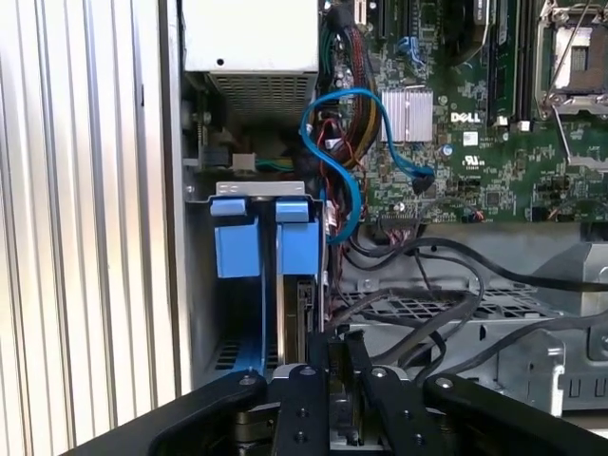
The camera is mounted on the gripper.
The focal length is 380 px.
Looking through the camera, the point at [323, 247] is about 8 inches away.
Measured from the camera, the point at [491, 75] is 13 inches away.
The estimated depth of the point at [161, 286] from the camera is 13 inches.
Comparing the point at [269, 334] with the point at [582, 197], the object at greater depth is the point at [582, 197].
